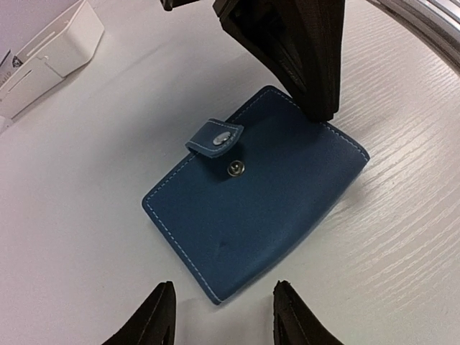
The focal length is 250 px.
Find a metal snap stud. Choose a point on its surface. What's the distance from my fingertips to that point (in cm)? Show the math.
Where the fingertips would meet: at (222, 294), depth ≈ 9.3 cm
Metal snap stud: at (224, 136), depth ≈ 12.5 cm
Ahead = object depth - fingertip depth = 12.5 - 9.3 = 3.2 cm
Right of the fingertips ≈ 0.1 cm
Down from the fingertips ≈ -6.9 cm
Straight-line distance = sqrt(ahead^2 + right^2 + down^2) = sqrt(3.2^2 + 0.1^2 + (-6.9)^2) = 7.6 cm
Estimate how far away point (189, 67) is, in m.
0.196
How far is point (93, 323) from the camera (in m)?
0.137
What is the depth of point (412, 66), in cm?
12.8
